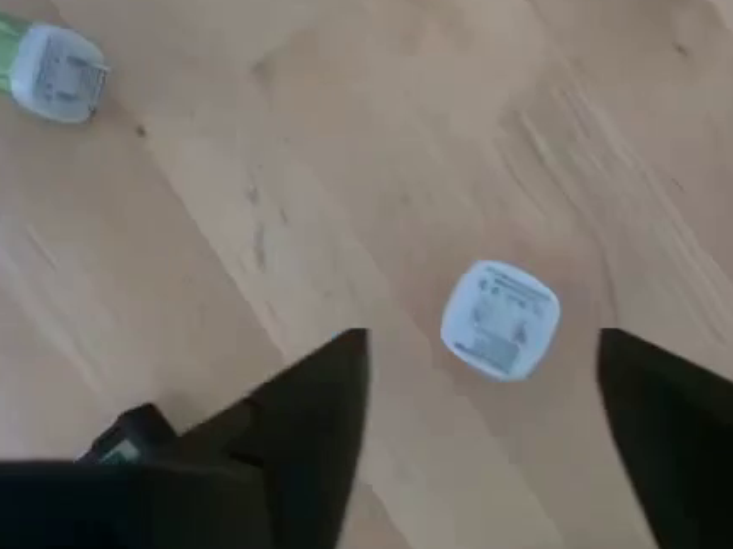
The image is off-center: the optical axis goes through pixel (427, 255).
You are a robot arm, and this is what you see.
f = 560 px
In the camera frame (x right, y forward, z up), what are the coordinates of the small white-ended roll if the origin is placed at the point where the gripper's fingertips meet? Use millimeters. Answer: 9, 43, 2
